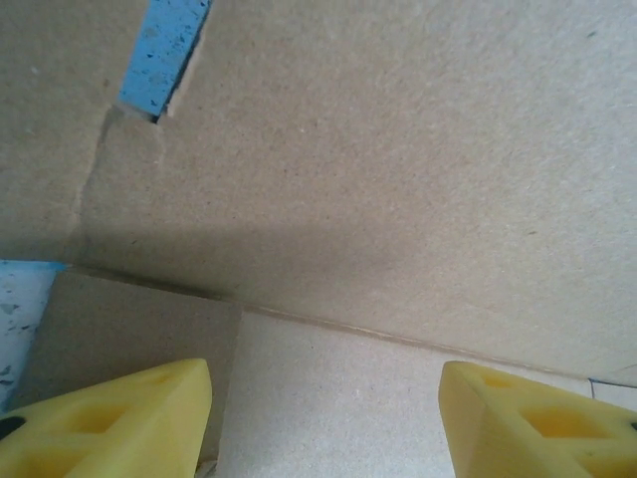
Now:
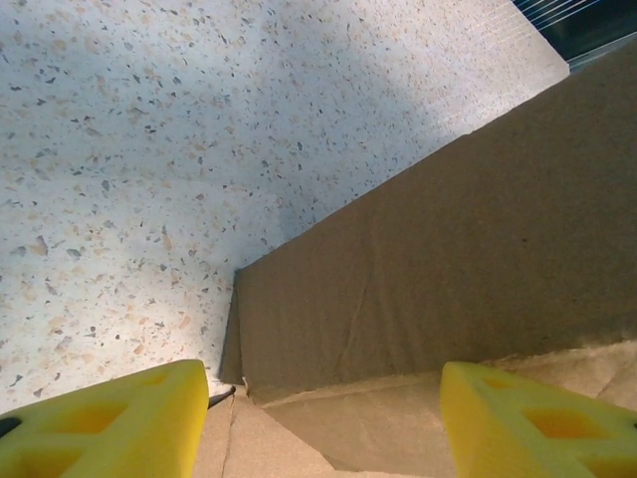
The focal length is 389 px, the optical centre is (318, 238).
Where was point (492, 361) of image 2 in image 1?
moved
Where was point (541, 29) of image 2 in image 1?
out of view
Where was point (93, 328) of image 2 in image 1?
out of view
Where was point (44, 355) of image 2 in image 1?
out of view
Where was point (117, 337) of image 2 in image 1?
out of view
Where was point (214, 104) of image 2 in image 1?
out of view
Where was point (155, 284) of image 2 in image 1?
out of view
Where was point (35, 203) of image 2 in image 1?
out of view
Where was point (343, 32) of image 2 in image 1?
out of view
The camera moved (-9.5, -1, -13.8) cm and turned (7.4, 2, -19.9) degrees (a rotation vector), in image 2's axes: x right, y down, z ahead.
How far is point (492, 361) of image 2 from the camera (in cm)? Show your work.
Match in image 1: it moved, so can't triangulate
Depth: about 8.4 cm
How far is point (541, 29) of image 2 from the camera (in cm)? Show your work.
Match in image 1: out of view, so can't triangulate
Depth: about 61.4 cm
